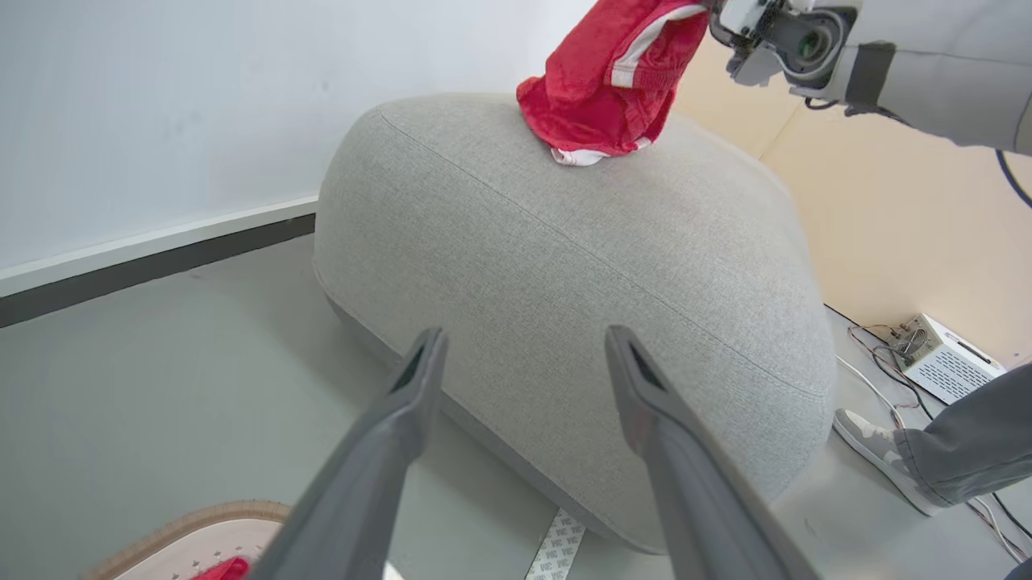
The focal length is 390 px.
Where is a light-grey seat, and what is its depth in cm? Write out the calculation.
Location: (565, 267)
Opposite edges: (381, 105), (809, 460)
Size in pixels = sqrt((809 - 381)^2 + (460 - 105)^2) = 556 px
Actual size: about 50.7 cm
Distance = focal length * actual size / size in pixels = 390 * 50.7 / 556 = 35.6 cm
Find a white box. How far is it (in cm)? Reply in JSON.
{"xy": [948, 366], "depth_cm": 115.4}
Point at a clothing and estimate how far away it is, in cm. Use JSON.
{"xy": [605, 89], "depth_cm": 36.2}
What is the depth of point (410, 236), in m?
0.367
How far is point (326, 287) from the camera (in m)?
0.461
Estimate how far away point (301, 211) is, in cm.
65.1
